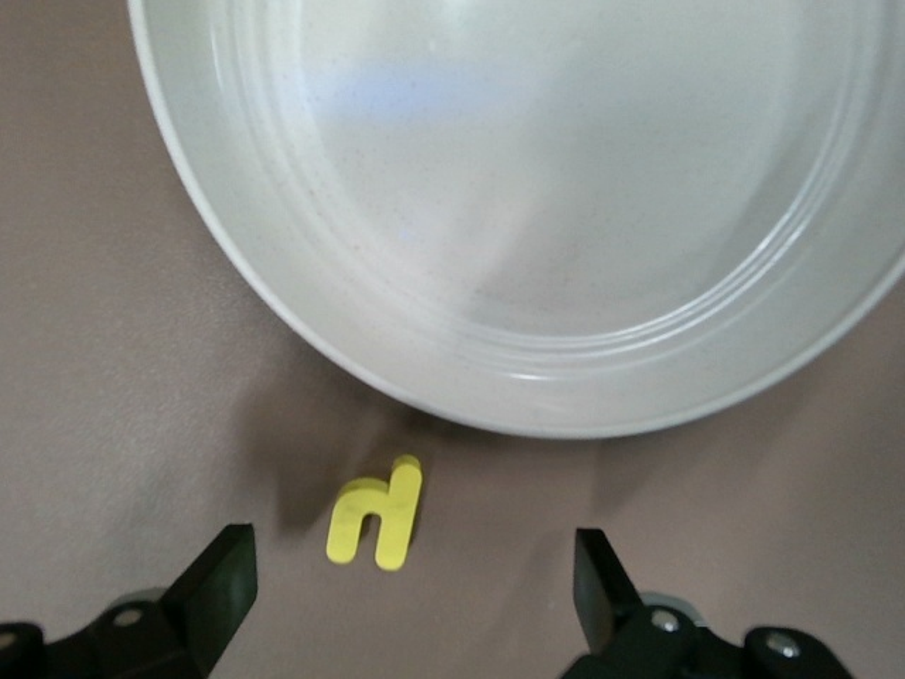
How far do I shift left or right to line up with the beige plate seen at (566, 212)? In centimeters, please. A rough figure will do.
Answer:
Right by 4 cm
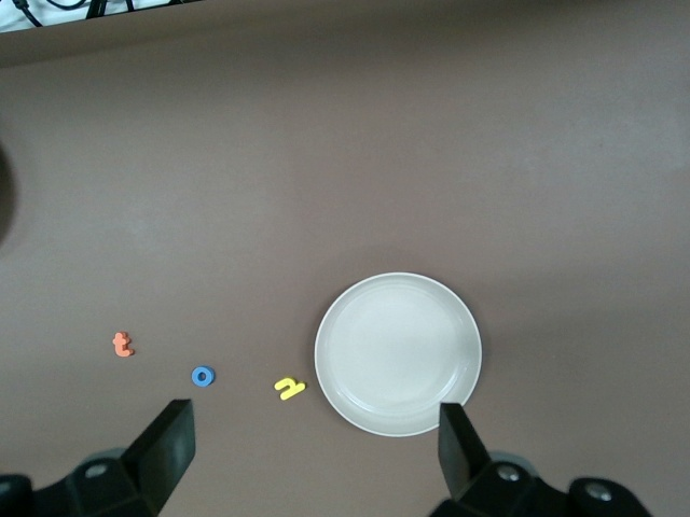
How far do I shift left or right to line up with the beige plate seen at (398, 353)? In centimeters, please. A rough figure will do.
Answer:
Right by 8 cm
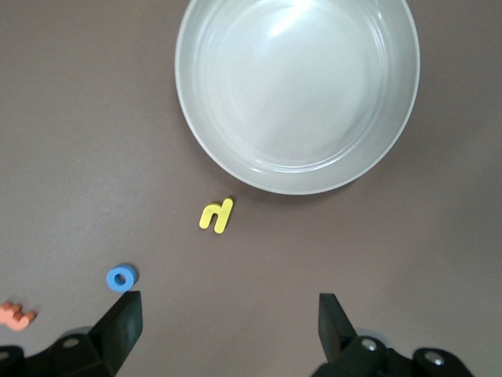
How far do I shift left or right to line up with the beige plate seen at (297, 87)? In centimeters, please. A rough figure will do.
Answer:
Right by 5 cm
